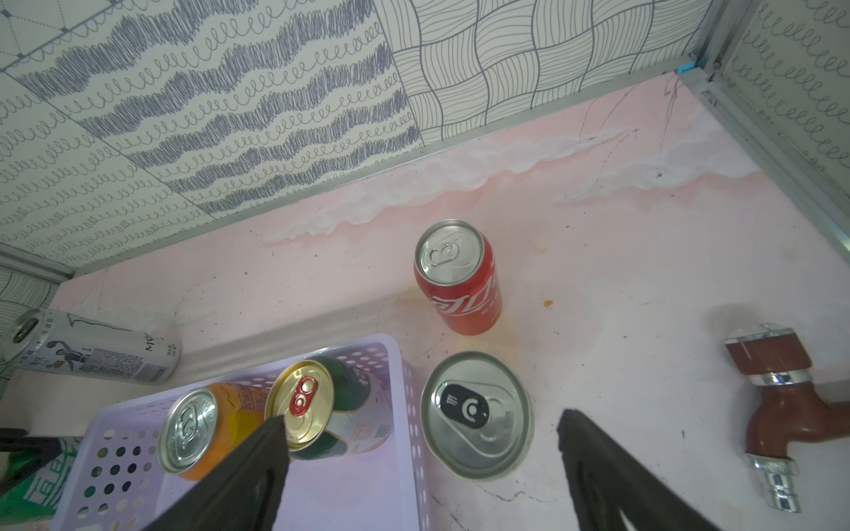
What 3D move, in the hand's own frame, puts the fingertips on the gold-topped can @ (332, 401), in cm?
6.2 cm to the left; 8.4 cm down; 7.9 cm forward.

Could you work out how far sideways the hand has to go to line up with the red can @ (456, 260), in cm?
2.5 cm to the right.

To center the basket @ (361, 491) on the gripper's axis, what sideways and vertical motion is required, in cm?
5.6 cm to the left; 21.3 cm down.

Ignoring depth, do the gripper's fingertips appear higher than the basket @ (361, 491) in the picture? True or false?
True.

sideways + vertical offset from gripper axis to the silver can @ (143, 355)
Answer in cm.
34.9 cm to the left; 17.7 cm down.

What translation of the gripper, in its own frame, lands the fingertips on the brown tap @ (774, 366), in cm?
24.4 cm to the right; 6.6 cm down; 9.3 cm forward.

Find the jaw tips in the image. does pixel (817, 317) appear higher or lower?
Higher.

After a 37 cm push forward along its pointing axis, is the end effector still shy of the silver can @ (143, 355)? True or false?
False.

